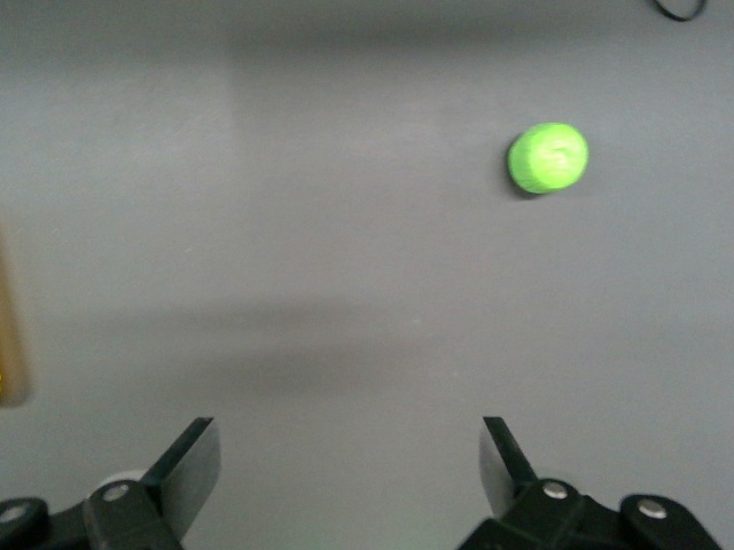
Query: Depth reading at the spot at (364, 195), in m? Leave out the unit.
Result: 0.520
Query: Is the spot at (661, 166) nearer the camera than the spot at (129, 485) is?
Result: No.
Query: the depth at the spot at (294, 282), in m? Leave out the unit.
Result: 0.544
